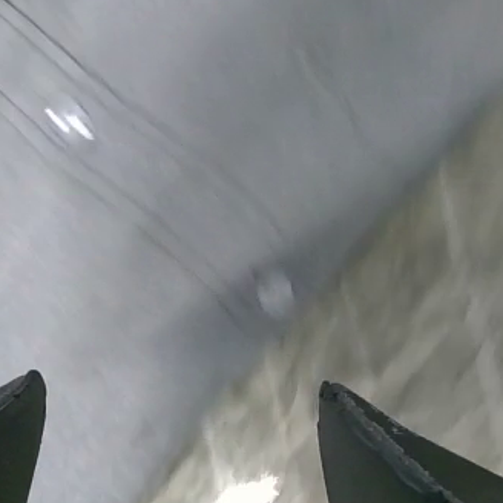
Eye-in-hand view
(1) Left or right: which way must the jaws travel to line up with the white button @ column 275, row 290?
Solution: Right.
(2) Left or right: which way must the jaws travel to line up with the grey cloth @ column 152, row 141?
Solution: Left.
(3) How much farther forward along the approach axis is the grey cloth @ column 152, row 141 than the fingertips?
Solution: 3.4 inches.
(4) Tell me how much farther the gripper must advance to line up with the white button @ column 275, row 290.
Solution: 2.1 inches.
